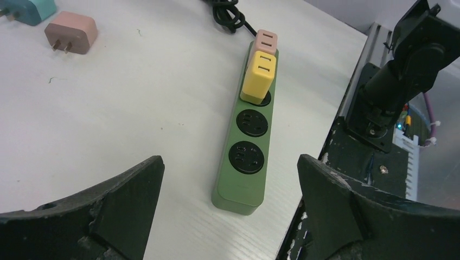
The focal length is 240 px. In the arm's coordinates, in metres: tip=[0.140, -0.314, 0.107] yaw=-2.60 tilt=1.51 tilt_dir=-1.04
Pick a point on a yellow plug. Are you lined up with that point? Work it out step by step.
Yellow plug: pixel (259, 77)
Spot straight below the gripper: (207, 208)
Error right in the picture ~ 0.036 m
Error up in the picture ~ 0.114 m
Picture right, in the arm's axes = (cos(yaw), sin(yaw)) = (cos(-2.60), sin(-2.60)) = (-0.857, -0.516)
Picture up, in the arm's axes = (-sin(yaw), cos(yaw)) = (0.516, -0.857)
Move = error right * picture right + error up * picture up = 0.036 * (-0.857, -0.516) + 0.114 * (0.516, -0.857) = (0.028, -0.116) m
Target = tip + move = (0.140, -0.314) + (0.028, -0.116) = (0.168, -0.430) m
Distance to move = sqrt(0.028**2 + (-0.116)**2) = 0.119 m
Lined up (within 0.02 m)? 0.119 >= 0.02, so no
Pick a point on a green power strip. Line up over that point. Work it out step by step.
Green power strip: pixel (238, 192)
Spot straight below the gripper: (207, 208)
Error right in the picture ~ 0.024 m
Error up in the picture ~ 0.007 m
Picture right, in the arm's axes = (cos(yaw), sin(yaw)) = (cos(-2.60), sin(-2.60)) = (-0.857, -0.516)
Picture up, in the arm's axes = (-sin(yaw), cos(yaw)) = (0.516, -0.857)
Move = error right * picture right + error up * picture up = 0.024 * (-0.857, -0.516) + 0.007 * (0.516, -0.857) = (-0.017, -0.018) m
Target = tip + move = (0.140, -0.314) + (-0.017, -0.018) = (0.123, -0.332) m
Distance to move = sqrt((-0.017)**2 + (-0.018)**2) = 0.025 m
Lined up before moving (within 0.02 m)? 0.025 >= 0.02, so no
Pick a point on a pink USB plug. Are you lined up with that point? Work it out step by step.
Pink USB plug: pixel (71, 32)
Spot straight below the gripper: (207, 208)
Error right in the picture ~ -0.178 m
Error up in the picture ~ 0.184 m
Picture right, in the arm's axes = (cos(yaw), sin(yaw)) = (cos(-2.60), sin(-2.60)) = (-0.857, -0.516)
Picture up, in the arm's axes = (-sin(yaw), cos(yaw)) = (0.516, -0.857)
Move = error right * picture right + error up * picture up = -0.178 * (-0.857, -0.516) + 0.184 * (0.516, -0.857) = (0.247, -0.066) m
Target = tip + move = (0.140, -0.314) + (0.247, -0.066) = (0.387, -0.380) m
Distance to move = sqrt(0.247**2 + (-0.066)**2) = 0.256 m
Lined up (within 0.02 m)? 0.256 >= 0.02, so no
